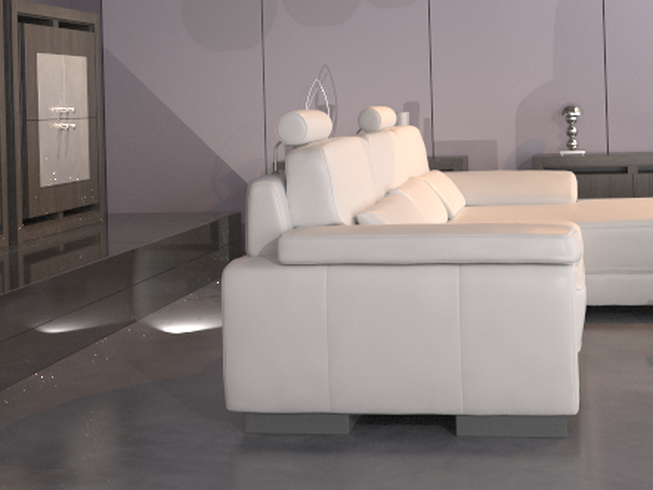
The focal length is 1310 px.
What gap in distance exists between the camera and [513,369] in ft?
11.1

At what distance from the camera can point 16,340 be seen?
434cm

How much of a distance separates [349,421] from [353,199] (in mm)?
702

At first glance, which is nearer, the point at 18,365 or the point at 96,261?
the point at 18,365

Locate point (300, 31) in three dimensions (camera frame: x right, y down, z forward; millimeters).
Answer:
(-154, -1261, 7668)

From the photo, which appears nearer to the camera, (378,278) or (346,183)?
(378,278)

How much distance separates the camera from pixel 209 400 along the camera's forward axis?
13.1 feet

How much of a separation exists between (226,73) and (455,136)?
1.42 meters

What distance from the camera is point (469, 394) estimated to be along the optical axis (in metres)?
3.43

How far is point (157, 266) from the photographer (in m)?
5.77

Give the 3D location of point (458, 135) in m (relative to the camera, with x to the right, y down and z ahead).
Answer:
(0.77, -0.64, 7.57)

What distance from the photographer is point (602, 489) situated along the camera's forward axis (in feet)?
9.78

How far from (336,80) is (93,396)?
391 centimetres

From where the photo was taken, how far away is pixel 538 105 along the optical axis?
24.5 feet

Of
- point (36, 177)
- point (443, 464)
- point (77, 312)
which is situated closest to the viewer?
point (443, 464)

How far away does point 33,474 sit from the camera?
3259mm

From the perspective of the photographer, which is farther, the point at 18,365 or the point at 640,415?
the point at 18,365

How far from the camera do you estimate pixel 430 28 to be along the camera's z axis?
24.7ft

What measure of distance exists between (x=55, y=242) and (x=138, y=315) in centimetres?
57

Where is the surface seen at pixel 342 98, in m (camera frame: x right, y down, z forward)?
(0.09, -0.86, 7.67)

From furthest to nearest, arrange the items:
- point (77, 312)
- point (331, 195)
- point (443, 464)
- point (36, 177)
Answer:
point (36, 177) > point (77, 312) > point (331, 195) > point (443, 464)

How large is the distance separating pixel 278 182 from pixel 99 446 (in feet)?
2.81

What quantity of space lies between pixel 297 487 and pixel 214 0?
5121mm
